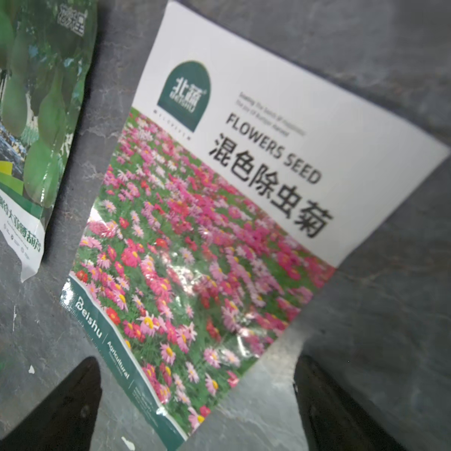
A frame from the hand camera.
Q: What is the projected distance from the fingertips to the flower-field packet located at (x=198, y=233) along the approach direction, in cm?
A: Approx. 3.6 cm.
